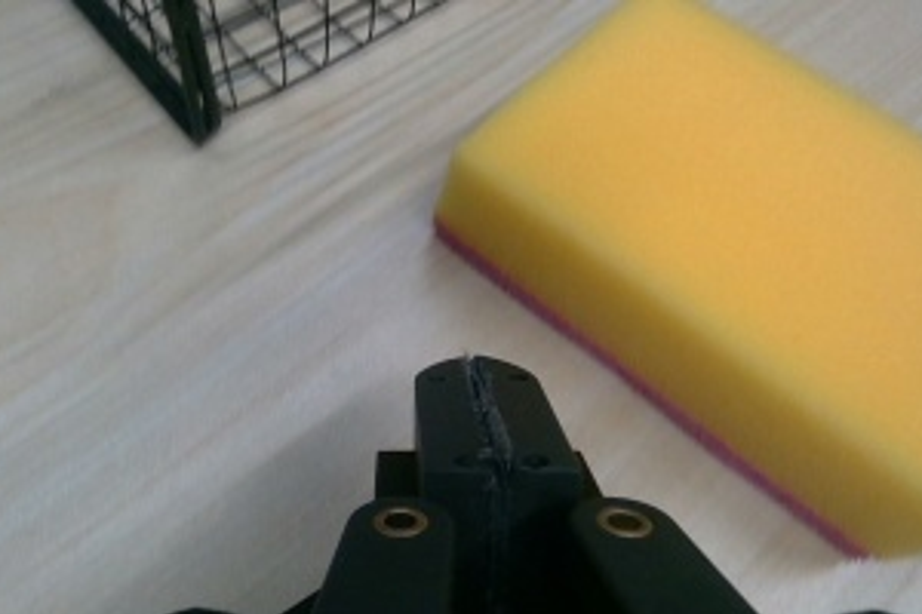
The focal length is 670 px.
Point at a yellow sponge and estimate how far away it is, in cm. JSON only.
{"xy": [794, 268], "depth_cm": 12.0}
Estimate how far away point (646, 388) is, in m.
0.14
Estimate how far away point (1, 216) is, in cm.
14.6
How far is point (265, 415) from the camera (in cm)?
13.3
